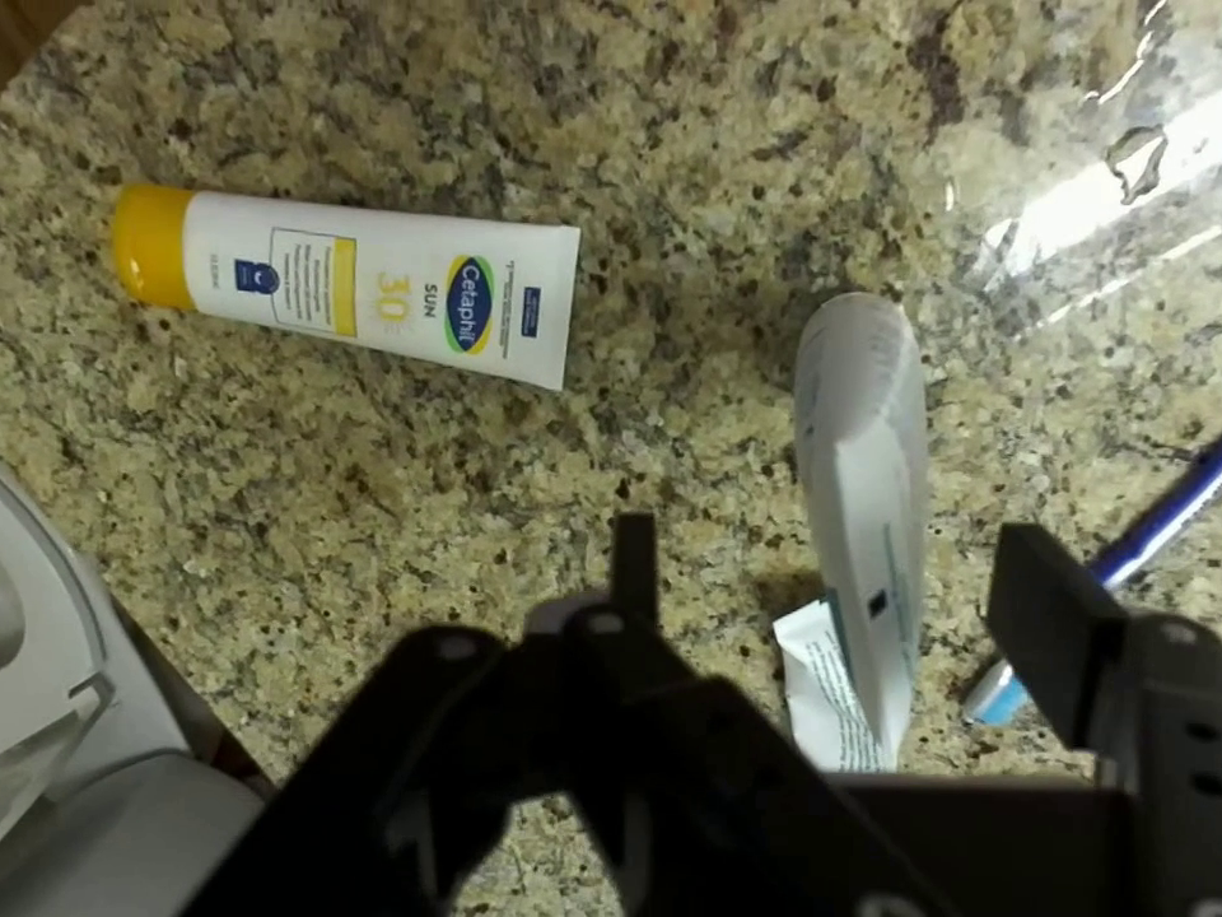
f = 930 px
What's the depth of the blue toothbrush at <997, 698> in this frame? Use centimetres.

35.3 centimetres

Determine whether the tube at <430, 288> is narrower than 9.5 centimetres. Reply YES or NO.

YES

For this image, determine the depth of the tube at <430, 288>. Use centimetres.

33.0 centimetres

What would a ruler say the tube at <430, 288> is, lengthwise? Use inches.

6.3 inches

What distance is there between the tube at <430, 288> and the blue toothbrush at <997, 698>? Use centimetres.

25.8 centimetres

